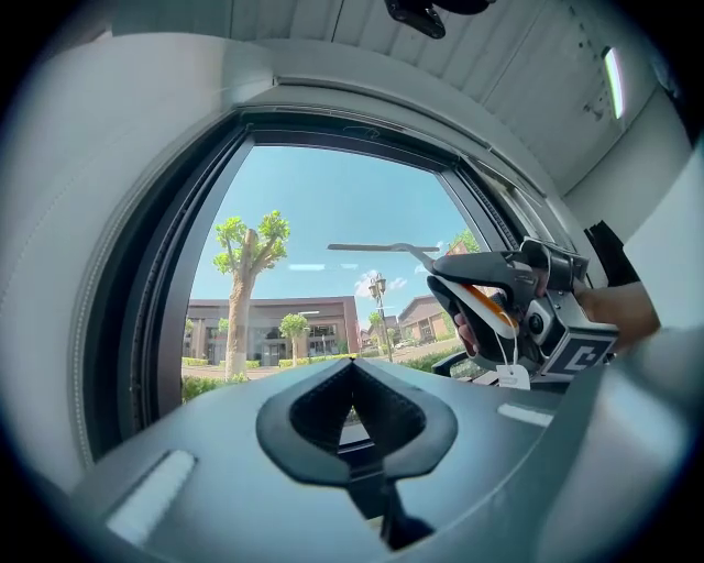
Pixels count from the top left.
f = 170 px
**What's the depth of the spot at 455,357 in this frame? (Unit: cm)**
21.9

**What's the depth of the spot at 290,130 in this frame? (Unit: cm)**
36.8

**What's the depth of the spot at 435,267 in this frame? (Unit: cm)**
16.1

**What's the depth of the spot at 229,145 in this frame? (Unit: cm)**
26.9

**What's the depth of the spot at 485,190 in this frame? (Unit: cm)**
44.8

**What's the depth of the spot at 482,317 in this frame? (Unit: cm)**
12.4

